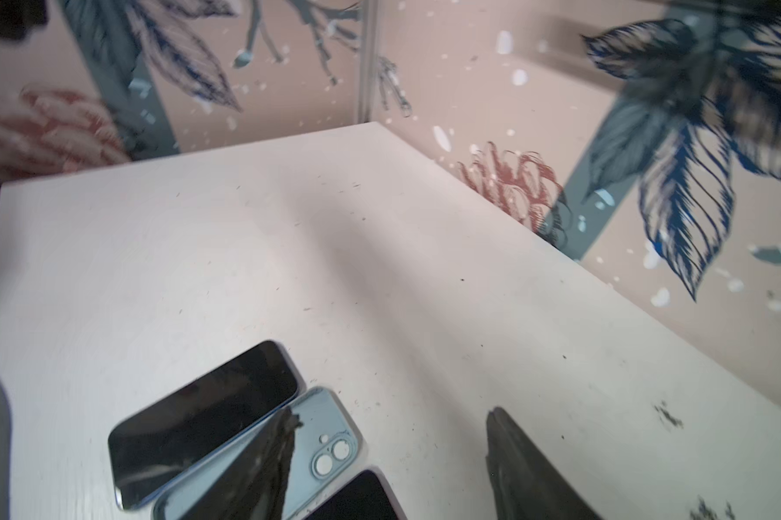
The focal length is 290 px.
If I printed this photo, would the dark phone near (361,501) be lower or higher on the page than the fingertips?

lower

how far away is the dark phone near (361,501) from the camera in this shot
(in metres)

0.239 metres

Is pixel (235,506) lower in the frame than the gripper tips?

yes

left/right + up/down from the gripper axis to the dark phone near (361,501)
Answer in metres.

0.022 metres to the left, then 0.188 metres down

